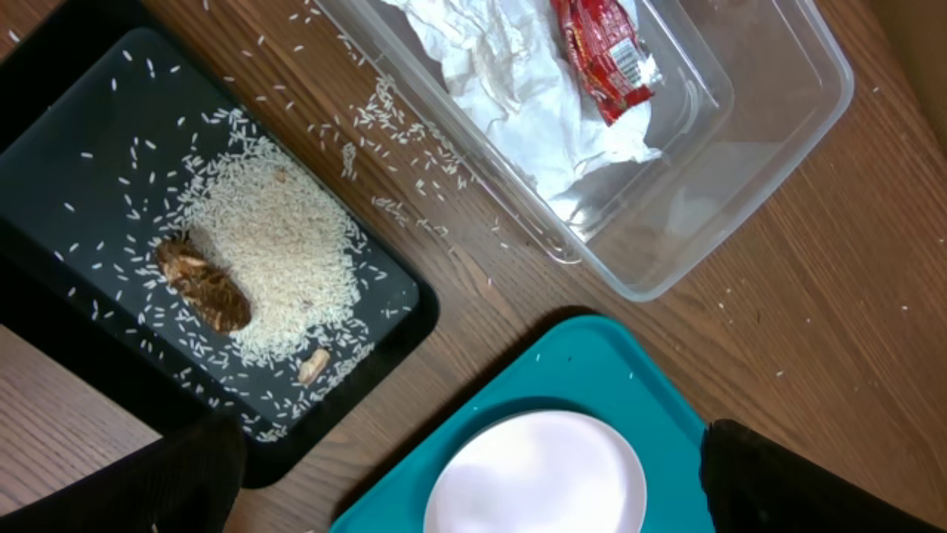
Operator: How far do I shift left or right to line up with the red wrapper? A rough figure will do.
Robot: right 9 cm
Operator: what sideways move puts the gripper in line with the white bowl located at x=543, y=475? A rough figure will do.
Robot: right 5 cm
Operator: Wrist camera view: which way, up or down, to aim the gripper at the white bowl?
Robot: down
